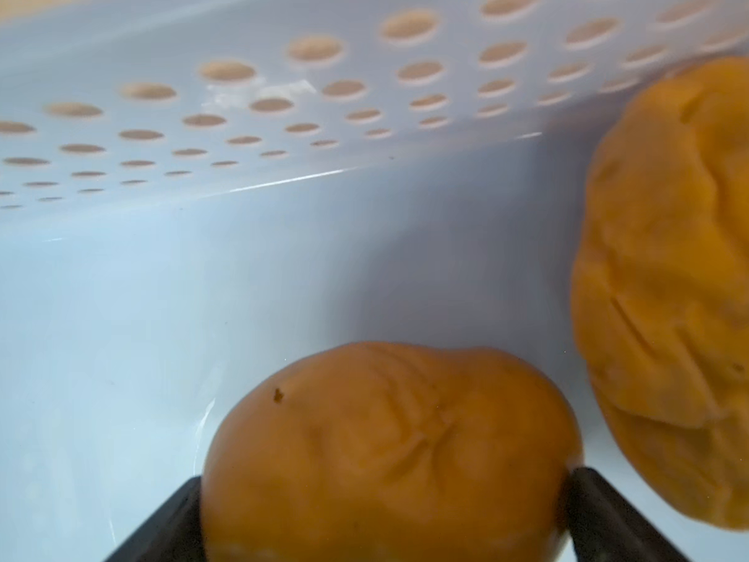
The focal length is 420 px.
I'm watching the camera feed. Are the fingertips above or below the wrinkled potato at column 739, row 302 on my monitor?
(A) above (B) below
B
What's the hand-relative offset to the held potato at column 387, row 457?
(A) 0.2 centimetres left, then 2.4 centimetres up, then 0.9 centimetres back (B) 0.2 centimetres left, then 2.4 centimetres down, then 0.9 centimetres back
A
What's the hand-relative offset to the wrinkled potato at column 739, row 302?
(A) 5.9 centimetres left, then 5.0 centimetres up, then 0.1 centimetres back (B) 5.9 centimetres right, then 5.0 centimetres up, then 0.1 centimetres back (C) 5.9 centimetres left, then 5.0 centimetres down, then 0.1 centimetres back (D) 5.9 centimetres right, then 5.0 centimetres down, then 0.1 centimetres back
B
